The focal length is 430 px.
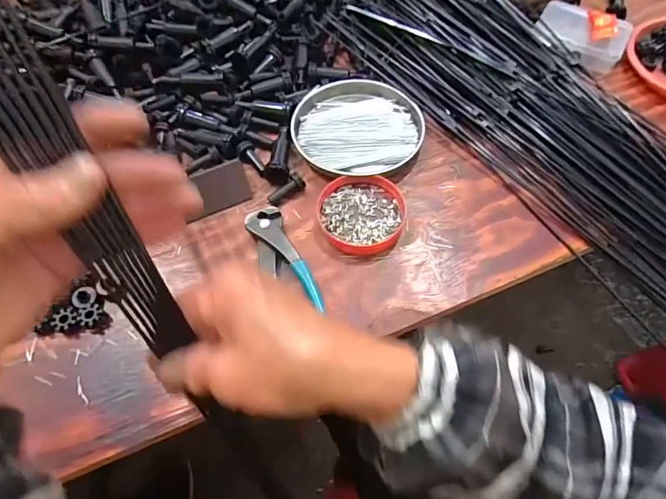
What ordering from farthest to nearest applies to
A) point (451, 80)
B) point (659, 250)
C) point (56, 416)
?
1. point (451, 80)
2. point (659, 250)
3. point (56, 416)

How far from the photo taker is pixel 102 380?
13.50 inches

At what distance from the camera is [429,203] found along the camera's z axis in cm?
41.4

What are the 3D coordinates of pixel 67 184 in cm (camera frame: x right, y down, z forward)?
(-11.5, -2.8, 19.3)

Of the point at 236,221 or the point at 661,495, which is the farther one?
the point at 236,221

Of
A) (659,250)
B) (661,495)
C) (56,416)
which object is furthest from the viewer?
(659,250)

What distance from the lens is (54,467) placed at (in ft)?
1.010

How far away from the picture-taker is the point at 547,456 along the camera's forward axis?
0.703ft

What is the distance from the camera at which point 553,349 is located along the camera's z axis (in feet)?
3.553

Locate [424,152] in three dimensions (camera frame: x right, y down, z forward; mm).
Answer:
(96, -101, 444)

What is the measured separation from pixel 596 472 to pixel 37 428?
368mm

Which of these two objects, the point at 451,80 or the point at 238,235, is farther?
the point at 451,80

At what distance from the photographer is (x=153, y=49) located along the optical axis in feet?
1.659

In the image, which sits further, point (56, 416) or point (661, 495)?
point (56, 416)

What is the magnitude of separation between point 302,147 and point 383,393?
29.6 centimetres

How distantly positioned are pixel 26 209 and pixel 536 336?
1156 mm

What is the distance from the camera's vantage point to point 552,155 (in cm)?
42.8

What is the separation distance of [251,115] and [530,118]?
0.959ft

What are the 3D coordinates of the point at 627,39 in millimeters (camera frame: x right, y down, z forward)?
(342, -244, 487)

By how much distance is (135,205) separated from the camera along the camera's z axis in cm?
21.8

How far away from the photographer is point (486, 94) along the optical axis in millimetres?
456

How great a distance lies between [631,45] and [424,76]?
0.840 ft

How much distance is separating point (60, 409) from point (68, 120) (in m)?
0.240
